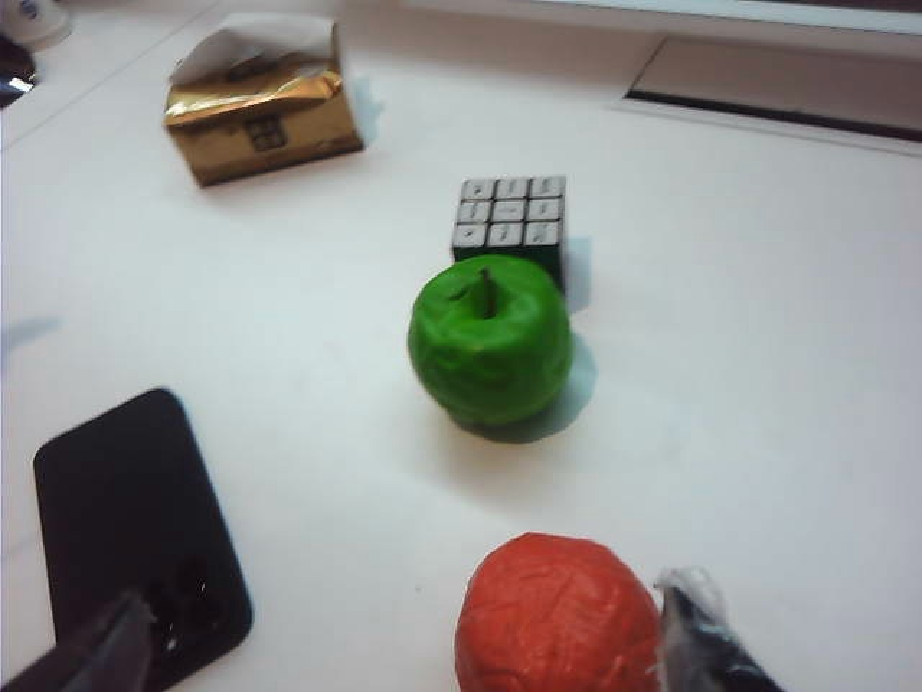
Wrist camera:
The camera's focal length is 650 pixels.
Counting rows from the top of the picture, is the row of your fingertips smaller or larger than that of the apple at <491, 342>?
larger
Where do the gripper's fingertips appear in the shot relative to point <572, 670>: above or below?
above
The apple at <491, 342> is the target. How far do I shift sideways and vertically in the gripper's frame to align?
right: 0.015 meters, down: 0.064 meters
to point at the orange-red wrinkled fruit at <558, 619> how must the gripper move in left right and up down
right: 0.035 meters, down: 0.097 meters
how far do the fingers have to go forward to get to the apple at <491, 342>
0.178 meters
